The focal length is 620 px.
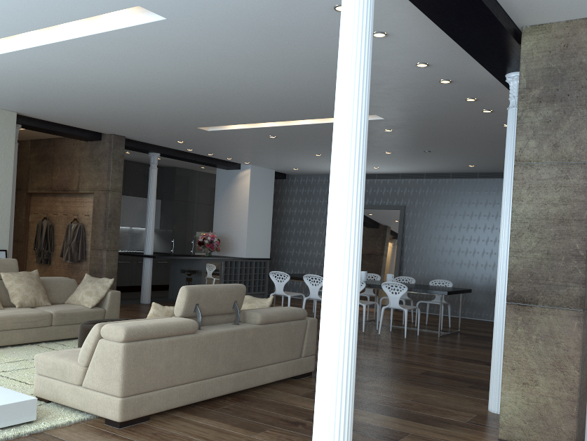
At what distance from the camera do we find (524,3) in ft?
13.6

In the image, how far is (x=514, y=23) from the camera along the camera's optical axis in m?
4.51

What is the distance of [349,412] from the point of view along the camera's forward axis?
2830 mm

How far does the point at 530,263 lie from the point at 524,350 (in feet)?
2.03

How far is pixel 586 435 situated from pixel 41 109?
25.5 feet

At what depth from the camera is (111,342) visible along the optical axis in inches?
168

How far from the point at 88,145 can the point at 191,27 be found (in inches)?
258

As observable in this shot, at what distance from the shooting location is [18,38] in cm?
588

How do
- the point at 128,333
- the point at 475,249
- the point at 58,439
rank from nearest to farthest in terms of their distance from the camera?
1. the point at 58,439
2. the point at 128,333
3. the point at 475,249

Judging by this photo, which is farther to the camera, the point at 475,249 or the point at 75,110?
the point at 475,249

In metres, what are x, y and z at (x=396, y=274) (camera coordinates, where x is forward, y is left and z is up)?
(13.49, -2.23, -1.18)

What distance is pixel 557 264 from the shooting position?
433cm

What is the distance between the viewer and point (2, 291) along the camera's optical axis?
7.19 metres

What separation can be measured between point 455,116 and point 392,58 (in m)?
2.45

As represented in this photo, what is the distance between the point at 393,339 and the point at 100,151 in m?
5.83

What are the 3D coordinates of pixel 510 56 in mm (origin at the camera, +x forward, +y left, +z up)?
(4932, -1699, 1279)

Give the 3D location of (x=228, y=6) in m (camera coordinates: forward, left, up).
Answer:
(4.49, 0.47, 1.53)

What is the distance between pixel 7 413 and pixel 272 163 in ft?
32.3

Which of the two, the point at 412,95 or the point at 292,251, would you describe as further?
the point at 292,251

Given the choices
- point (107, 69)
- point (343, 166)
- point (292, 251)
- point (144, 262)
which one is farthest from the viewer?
point (292, 251)

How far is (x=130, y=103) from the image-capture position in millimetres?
8008

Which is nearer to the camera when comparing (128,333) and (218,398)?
(128,333)

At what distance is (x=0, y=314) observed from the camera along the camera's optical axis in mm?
6644
